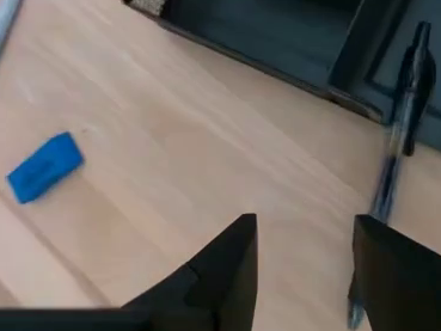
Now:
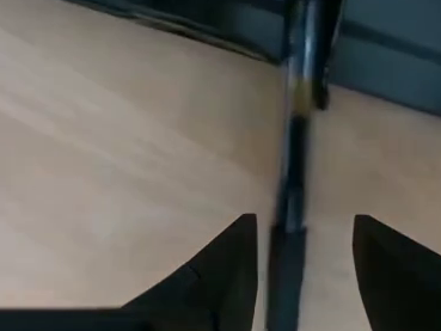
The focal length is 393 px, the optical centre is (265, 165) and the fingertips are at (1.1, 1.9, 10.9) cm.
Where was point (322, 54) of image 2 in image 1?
[413, 122]
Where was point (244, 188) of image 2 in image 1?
[351, 198]
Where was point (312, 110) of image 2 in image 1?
[402, 155]
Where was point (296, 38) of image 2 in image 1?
[400, 112]
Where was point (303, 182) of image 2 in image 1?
[390, 195]
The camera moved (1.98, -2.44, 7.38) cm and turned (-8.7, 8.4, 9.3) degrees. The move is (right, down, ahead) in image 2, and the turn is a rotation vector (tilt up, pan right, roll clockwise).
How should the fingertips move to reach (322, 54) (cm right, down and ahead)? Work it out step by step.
In image 1: (413, 122)
Lens distortion: small
Corrected for the turn = (413, 122) rotated by (8.7, -8.4, -9.3) degrees = (341, 45)
Shift in x = 341 − 322 = 19 px
Pixels from centre = 341 − 265 = 76 px
Depth = (focal length × move right − pixels from centre × move ahead) / shift = (393 × 1.98 − 76 × 7.38) / 19 = (778.14 − 560.88) / 19 = 217.26 / 19 = 11.4 cm
Right of the camera = (x − centre x) × depth / focal length = (322 − 265) × 11.4 / 393 = 1.7 cm
Down from the camera = (y − centre y) × depth / focal length = (54 − 165) × 11.4 / 393 = -3.2 cm
Offset = (right, down, depth) − fingertips = (1.7, -3.2, 11.4) − (1.1, 1.9, 10.9) = (0.6, -5.1, 0.5) cm
If I closed now, would that point be between the fingertips? no
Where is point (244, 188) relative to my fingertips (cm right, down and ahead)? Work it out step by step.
In image 1: (351, 198)
Lens distortion: small
Corrected for the turn = (351, 198) rotated by (8.7, -8.4, -9.3) degrees = (292, 129)
Shift in y = 129 − 188 = -59 px
Pixels from centre = 129 − 165 = -36 px
Depth = (focal length × move down − pixels from centre × move ahead) / shift = (393 × (-2.44) − (-36) × 7.38) / (-59) = (-958.92 − (-265.68)) / (-59) = -693.24 / (-59) = 11.7 cm
Right of the camera = (x − centre x) × depth / focal length = (244 − 265) × 11.7 / 393 = -0.6 cm
Down from the camera = (y − centre y) × depth / focal length = (188 − 165) × 11.7 / 393 = 0.7 cm
Offset = (right, down, depth) − fingertips = (-0.6, 0.7, 11.7) − (1.1, 1.9, 10.9) = (-1.7, -1.2, 0.8) cm
If I closed now, would that point be between the fingertips? maybe
